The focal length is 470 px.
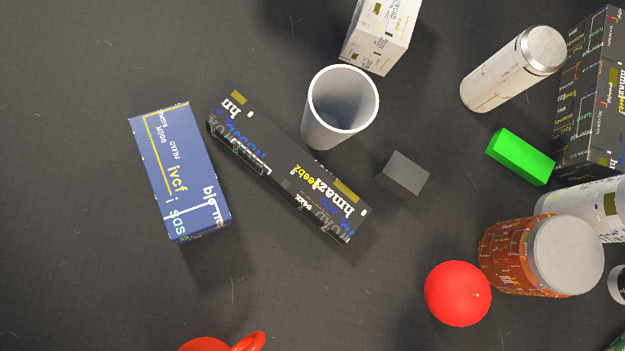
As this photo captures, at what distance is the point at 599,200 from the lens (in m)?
0.49

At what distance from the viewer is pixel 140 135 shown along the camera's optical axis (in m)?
0.44

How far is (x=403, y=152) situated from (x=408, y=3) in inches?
6.71

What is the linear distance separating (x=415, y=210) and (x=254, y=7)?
1.030 feet

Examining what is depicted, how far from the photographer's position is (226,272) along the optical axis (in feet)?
1.65

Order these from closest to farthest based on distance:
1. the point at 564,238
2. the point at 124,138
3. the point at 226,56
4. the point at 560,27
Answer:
the point at 564,238 → the point at 124,138 → the point at 226,56 → the point at 560,27

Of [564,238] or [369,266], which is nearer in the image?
[564,238]

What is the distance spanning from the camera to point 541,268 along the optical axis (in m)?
0.46

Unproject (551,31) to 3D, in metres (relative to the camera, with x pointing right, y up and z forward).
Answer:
(0.244, 0.147, 0.480)

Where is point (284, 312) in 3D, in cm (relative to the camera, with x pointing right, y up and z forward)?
(-3.1, -14.9, 50.5)

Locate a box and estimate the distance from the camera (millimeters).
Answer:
[180,172], 442 millimeters

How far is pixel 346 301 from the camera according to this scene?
20.47 inches

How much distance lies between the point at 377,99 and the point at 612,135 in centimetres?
30.2

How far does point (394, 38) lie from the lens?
509mm

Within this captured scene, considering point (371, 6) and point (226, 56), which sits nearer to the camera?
point (371, 6)

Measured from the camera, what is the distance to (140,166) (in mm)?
506

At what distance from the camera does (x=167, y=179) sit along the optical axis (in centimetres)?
43.8

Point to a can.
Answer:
[514, 68]

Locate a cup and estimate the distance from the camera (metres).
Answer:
(338, 106), 0.532 metres

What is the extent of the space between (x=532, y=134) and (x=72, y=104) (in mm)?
558
